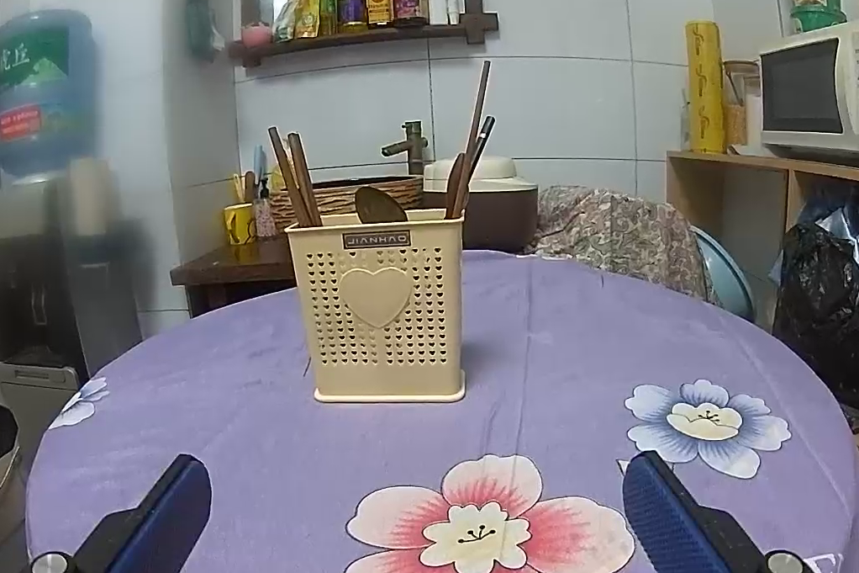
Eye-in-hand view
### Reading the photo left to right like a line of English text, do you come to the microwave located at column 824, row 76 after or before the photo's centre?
After.

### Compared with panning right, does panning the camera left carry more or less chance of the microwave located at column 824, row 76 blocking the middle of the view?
Less.

